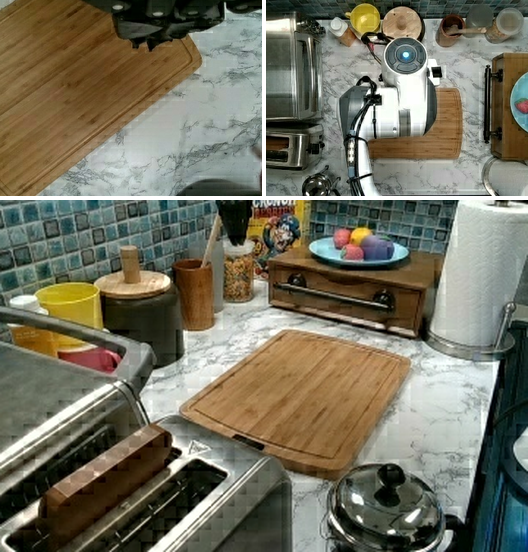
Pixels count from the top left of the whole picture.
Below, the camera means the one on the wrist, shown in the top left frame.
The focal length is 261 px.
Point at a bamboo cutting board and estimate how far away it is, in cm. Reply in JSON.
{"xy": [54, 90], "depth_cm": 43.3}
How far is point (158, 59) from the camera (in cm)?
43.9
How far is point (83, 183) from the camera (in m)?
0.41
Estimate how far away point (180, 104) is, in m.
0.43
